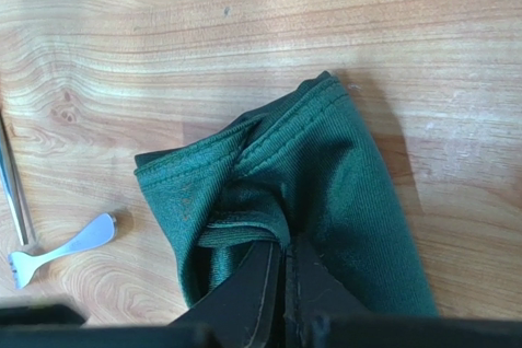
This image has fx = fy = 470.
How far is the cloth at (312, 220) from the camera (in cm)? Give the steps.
Real size ≈ 7.0 cm
Edge pixels: (178, 274), (393, 188)
Size in pixels = √((393 − 178)² + (274 − 188)²) = 232 px
Depth = focal length × real size / size in pixels = 470 × 7.0 / 232 = 14.2 cm
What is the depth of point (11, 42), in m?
0.274
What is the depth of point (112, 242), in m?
0.243
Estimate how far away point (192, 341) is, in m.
0.035
